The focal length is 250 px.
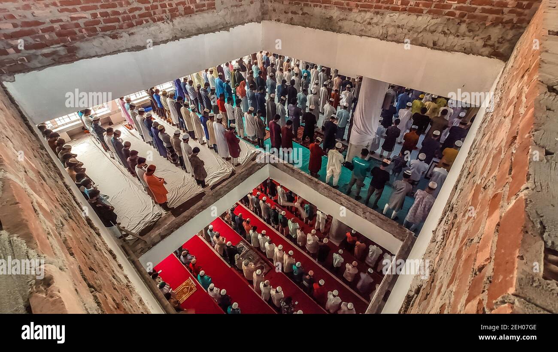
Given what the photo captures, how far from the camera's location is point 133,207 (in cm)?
544

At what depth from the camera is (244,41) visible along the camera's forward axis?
5770mm

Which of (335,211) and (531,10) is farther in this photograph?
(335,211)

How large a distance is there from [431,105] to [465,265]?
23.3ft

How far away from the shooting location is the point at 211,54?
209 inches

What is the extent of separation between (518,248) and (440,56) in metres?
4.33

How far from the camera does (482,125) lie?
267 centimetres

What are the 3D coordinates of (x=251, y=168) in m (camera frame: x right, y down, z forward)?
(-0.71, -0.19, 6.41)

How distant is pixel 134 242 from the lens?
4.71 metres

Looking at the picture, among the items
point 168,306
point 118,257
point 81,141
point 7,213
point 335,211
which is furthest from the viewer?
point 81,141

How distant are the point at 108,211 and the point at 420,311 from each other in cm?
492

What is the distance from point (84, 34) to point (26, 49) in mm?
757

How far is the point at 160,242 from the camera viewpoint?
504cm

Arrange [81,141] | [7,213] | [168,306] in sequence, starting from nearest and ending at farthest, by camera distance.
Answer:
[7,213] < [168,306] < [81,141]

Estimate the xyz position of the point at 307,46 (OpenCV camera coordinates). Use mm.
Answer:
(624, -2867, 5441)

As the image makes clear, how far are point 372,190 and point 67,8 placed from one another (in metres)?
6.02

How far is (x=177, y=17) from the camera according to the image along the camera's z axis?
15.0 feet

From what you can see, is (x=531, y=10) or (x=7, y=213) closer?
(x=7, y=213)

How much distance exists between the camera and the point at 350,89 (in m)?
8.48

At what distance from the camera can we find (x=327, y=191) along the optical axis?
5.77 m

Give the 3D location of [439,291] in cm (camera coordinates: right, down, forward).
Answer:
(91, 65, 138)

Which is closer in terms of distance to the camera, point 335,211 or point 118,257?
point 118,257

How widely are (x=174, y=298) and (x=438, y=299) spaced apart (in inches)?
239
